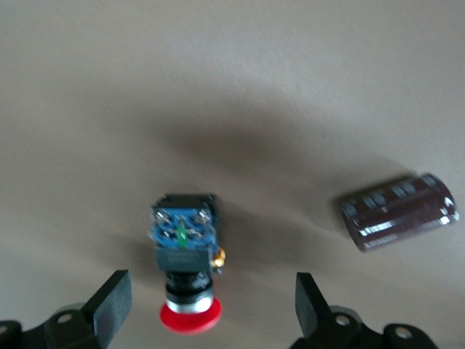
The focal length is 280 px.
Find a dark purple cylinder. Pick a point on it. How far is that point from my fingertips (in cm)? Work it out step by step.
Where the fingertips would meet: at (215, 278), depth ≈ 16.4 cm
Dark purple cylinder: at (412, 205), depth ≈ 15.1 cm
Forward = object depth − fingertip depth = 15.1 − 16.4 = -1.3 cm
Right of the fingertips ≈ 10.7 cm
Down from the fingertips ≈ -4.4 cm
Distance = √(forward² + right² + down²) = √((-1.3)² + 10.7² + (-4.4)²) = 11.6 cm
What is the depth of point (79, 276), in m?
0.198
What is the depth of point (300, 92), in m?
0.159
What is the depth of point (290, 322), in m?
0.197
